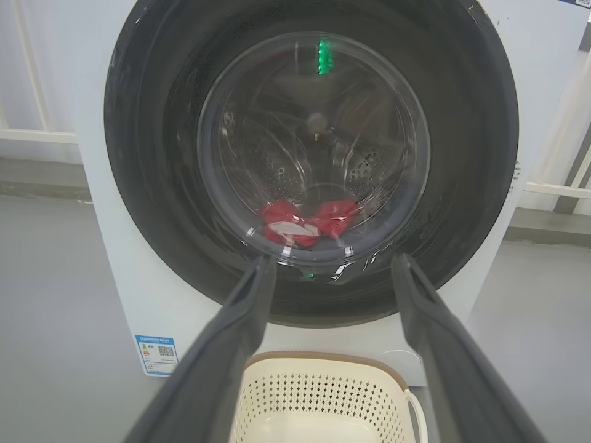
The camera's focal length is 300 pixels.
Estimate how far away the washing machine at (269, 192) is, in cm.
41.1
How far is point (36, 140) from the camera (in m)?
1.065
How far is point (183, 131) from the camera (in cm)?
36.7
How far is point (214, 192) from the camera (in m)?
0.419
